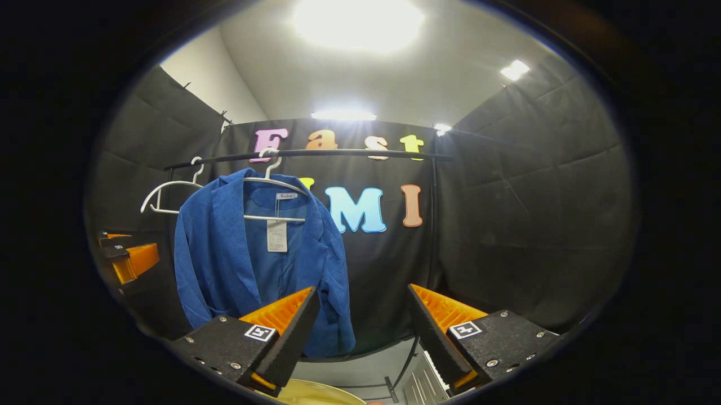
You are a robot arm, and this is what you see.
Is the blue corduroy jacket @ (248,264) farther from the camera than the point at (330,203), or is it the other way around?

Looks like the point at (330,203).

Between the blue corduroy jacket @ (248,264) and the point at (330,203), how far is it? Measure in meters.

0.754 m

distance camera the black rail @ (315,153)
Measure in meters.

Around 0.402 m.

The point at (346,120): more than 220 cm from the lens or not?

Nope

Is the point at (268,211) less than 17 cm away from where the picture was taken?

Nope

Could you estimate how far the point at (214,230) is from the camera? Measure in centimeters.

About 25.7 cm.

